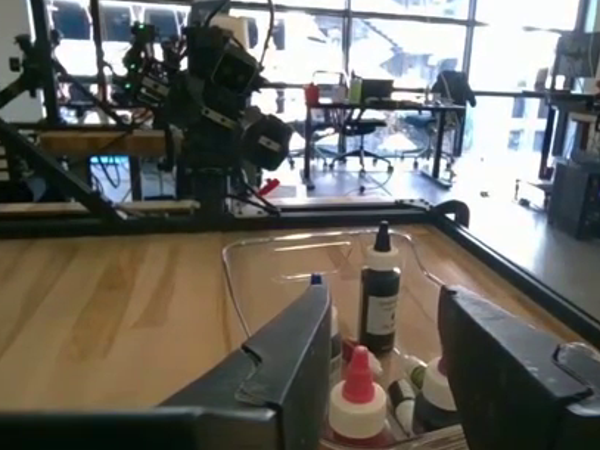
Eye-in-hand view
Input: Which one is closer to the lens, the spot at pixel (356, 168) or the spot at pixel (476, 437), in this image?
Output: spot at pixel (476, 437)
Input: At what distance from the camera does the spot at pixel (465, 50) appear (meters)?
Output: 4.28
Input: Camera-to-spot at pixel (516, 139) range (meters)?
Output: 4.43
Input: Less than 2 meters between the lens and the spot at pixel (442, 5)?
Output: Nope
